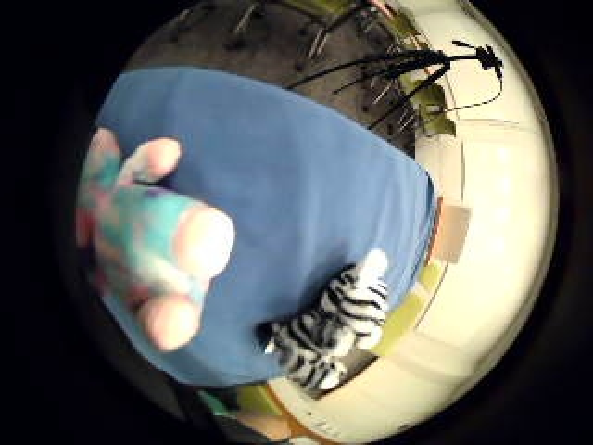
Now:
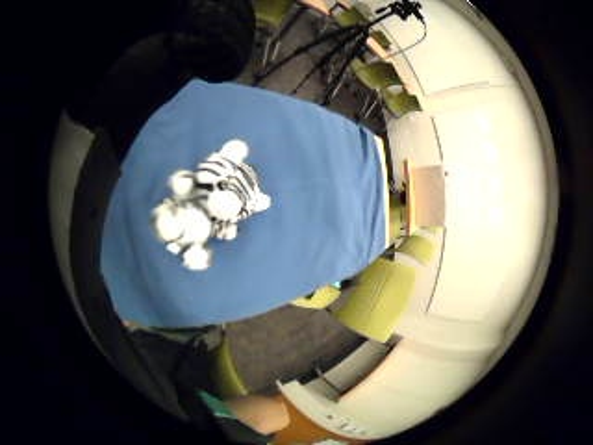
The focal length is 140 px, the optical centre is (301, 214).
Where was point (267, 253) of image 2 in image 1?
hidden
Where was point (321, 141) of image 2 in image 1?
[412, 205]
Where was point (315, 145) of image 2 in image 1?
[408, 211]
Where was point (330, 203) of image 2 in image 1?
[400, 266]
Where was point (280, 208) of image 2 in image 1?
hidden
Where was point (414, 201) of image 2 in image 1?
[438, 234]
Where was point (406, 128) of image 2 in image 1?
[436, 149]
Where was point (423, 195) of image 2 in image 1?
[448, 232]
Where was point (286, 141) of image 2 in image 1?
[394, 213]
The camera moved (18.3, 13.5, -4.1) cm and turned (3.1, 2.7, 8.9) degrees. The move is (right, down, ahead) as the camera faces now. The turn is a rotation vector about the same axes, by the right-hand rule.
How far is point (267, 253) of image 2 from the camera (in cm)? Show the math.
In image 1: hidden, so can't triangulate
Estimated depth: about 25.5 cm
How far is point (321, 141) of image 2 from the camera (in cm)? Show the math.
In image 1: (412, 205)
Lens distortion: too large to triangulate
Estimated depth: about 31.6 cm
